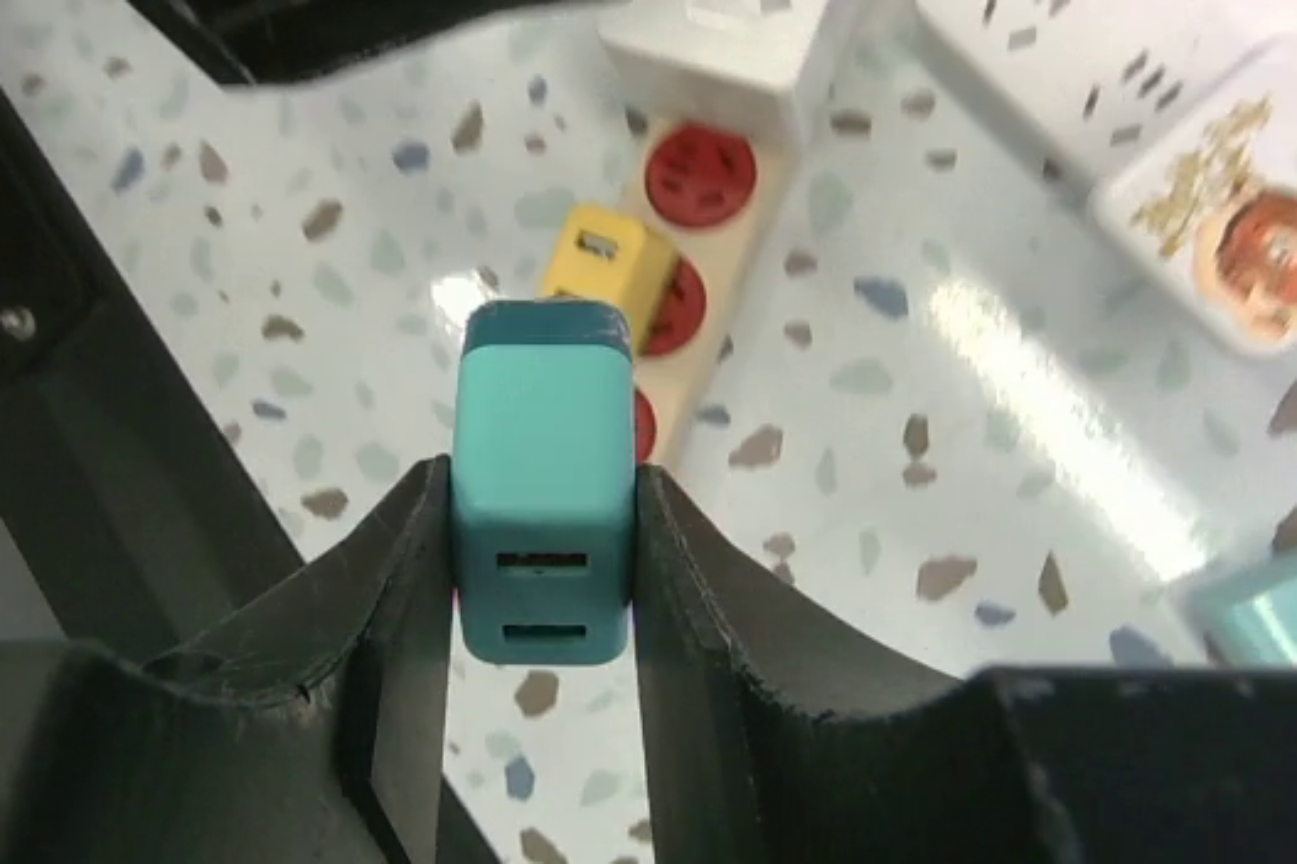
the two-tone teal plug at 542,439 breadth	2.4 cm
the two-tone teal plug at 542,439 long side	5.4 cm
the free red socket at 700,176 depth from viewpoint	31.6 cm
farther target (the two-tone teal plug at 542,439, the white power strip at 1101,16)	the white power strip
